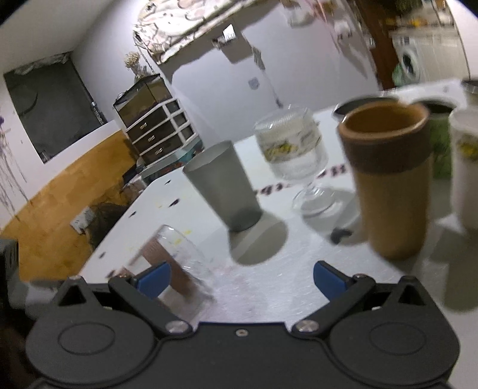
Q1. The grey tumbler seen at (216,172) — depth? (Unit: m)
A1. Around 0.255 m.

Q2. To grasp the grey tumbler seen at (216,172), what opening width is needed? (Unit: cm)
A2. I'd put it at 6.1 cm.

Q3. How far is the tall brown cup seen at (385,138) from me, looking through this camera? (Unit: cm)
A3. Roughly 10.3 cm.

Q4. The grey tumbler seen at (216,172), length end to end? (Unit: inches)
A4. I'd put the grey tumbler seen at (216,172) at 4.8 in.

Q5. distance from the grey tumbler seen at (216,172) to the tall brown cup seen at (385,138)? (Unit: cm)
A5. 18.8 cm or so.

